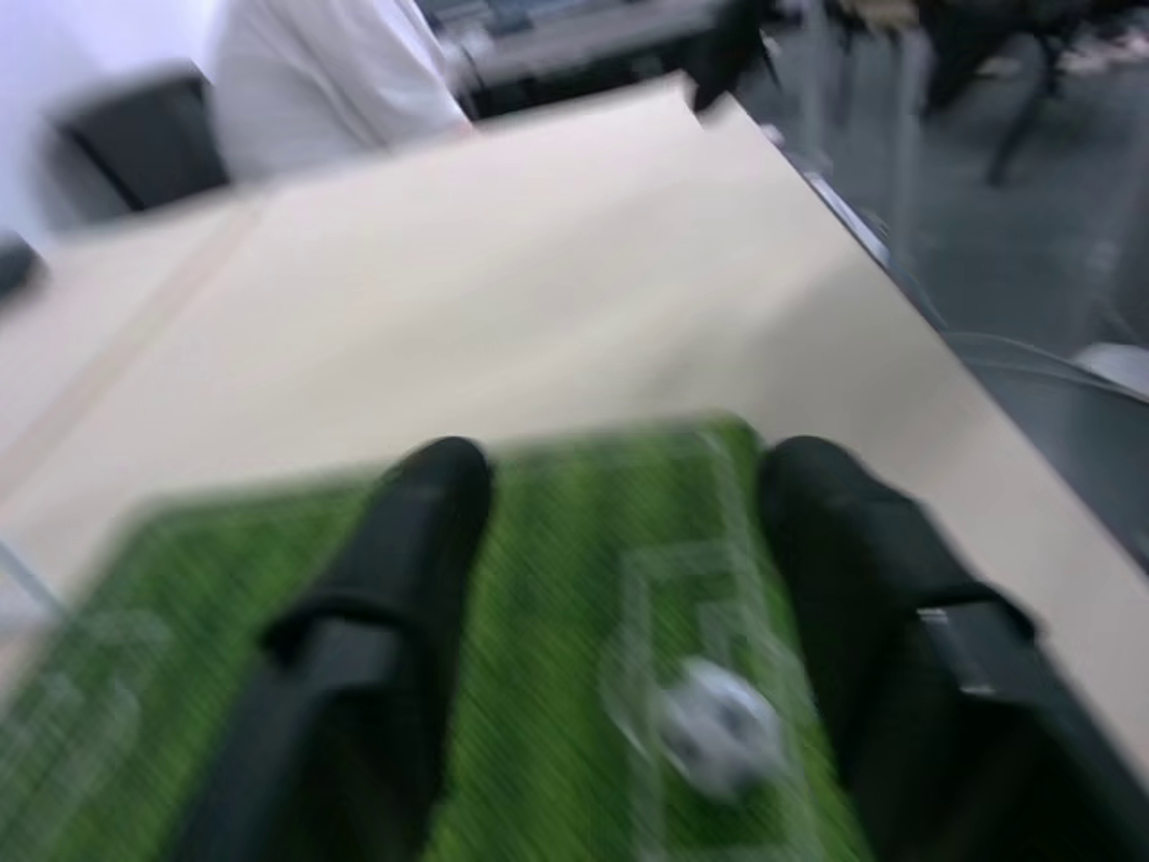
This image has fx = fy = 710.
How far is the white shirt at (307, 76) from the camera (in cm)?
96.7
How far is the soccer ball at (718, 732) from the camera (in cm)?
16.5
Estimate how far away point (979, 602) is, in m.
0.08
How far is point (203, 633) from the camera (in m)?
0.24
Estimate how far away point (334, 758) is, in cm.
6.3
